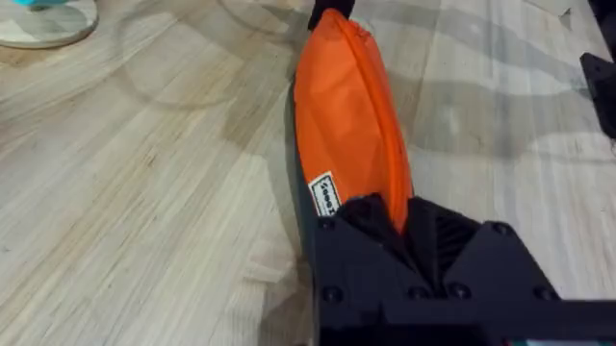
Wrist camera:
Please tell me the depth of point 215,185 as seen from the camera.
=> 26.7 cm
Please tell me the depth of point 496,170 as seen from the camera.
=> 35.7 cm
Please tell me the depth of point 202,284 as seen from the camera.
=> 22.3 cm
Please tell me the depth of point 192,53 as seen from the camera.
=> 34.8 cm
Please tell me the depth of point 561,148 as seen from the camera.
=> 40.8 cm
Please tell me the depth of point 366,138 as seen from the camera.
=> 21.0 cm
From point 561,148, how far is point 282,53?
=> 34.0 cm
